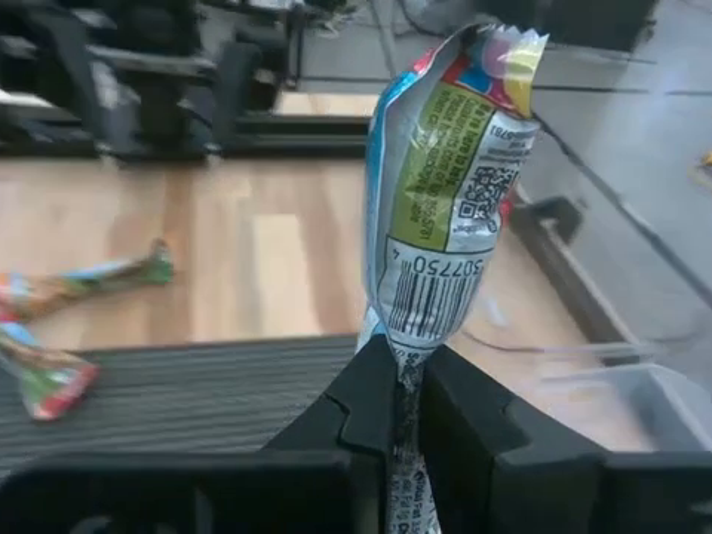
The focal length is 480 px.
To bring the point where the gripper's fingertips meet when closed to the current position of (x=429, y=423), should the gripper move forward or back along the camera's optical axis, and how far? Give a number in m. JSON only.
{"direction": "back", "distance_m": 0.021}

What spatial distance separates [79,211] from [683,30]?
18.827 ft

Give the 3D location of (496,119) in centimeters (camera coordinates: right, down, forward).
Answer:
(2.4, -2.5, 8.2)

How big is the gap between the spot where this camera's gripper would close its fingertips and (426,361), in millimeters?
18

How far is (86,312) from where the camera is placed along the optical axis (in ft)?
1.225

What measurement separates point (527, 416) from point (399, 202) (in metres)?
0.042

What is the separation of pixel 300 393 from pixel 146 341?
12.4 centimetres

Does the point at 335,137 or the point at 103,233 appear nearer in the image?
the point at 103,233

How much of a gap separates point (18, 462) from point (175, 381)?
0.322 ft

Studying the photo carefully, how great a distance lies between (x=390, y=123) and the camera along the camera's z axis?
8.8 cm

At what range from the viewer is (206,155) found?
1.777ft

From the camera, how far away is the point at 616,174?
258.1 cm

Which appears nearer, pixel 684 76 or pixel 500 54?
pixel 500 54

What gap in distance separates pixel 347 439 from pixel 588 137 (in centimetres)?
324.2

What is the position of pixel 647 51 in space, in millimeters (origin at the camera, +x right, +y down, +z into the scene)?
(2480, -1836, 4074)

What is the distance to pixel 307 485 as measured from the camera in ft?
0.119

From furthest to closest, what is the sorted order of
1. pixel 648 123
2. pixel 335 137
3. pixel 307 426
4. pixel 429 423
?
1. pixel 648 123
2. pixel 335 137
3. pixel 429 423
4. pixel 307 426

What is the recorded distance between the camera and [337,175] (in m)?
0.565

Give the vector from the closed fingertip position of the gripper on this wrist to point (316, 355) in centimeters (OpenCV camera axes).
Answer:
(-4.1, 4.8, 26.1)

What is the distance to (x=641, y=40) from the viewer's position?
4.169 meters

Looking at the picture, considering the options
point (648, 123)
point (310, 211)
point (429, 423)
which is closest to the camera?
point (429, 423)

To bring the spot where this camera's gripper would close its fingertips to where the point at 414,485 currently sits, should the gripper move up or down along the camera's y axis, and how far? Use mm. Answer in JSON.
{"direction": "down", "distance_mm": 23}

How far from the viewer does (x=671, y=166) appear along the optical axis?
2719mm

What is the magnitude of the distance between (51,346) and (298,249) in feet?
0.701

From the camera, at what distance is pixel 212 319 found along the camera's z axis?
1.262 ft

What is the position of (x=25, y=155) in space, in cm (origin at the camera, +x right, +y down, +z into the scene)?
(-35.5, -12.0, 51.7)
